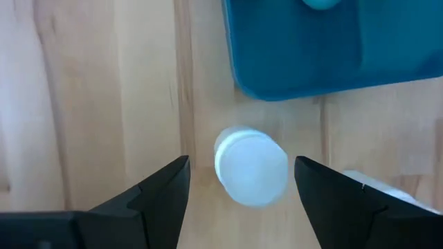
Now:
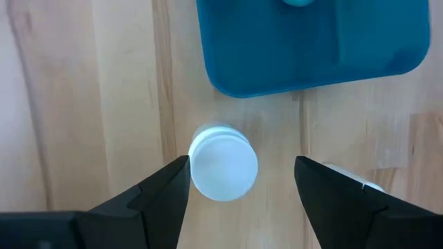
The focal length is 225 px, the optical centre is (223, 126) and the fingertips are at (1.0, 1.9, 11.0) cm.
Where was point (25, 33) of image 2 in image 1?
[50, 35]
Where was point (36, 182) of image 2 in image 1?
[56, 183]
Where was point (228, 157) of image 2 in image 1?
[258, 161]
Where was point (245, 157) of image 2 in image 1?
[274, 161]
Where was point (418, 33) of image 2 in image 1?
out of view
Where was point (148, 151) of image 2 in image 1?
[168, 155]
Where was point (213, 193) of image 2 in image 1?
[243, 197]
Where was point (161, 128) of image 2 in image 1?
[181, 131]
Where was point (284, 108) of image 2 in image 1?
[305, 111]
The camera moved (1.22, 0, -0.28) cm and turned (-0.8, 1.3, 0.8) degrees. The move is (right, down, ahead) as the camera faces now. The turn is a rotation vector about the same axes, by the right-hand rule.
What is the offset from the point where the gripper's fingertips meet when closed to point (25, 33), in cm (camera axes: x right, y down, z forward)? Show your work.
Same point in image 1: (50, 35)
Lens distortion: small
Without the rotation = (50, 35) rotated by (0.8, -1.3, -0.8) degrees = (39, 32)
Disparity in x = 39 - 25 = 14 px
Pixels from centre = 39 - 223 = -184 px
Depth = (focal length × move right - pixels from centre × move ahead) / disparity = (225 × 1.22 - (-184) × (-0.28)) / 14 = (274.5 - 51.52) / 14 = 222.98 / 14 = 15.9 cm
Right of the camera ≈ -14.1 cm
Down from the camera ≈ -6.7 cm
From the fingertips = (right, down, depth) - fingertips = (-14.1, -6.7, 15.9) - (1.0, 1.9, 11.0) = (-15.1, -8.6, 4.9) cm
Between the fingers? no
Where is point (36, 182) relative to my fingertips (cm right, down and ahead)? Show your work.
Same point in image 1: (56, 183)
Lens distortion: small, but the point shifts too little to triangulate reliably
Depth ≈ 17.4 cm
Right of the camera ≈ -14.7 cm
Down from the camera ≈ 4.4 cm
From the fingertips = (right, down, depth) - fingertips = (-14.7, 4.4, 17.4) - (1.0, 1.9, 11.0) = (-15.7, 2.5, 6.4) cm
Between the fingers? no
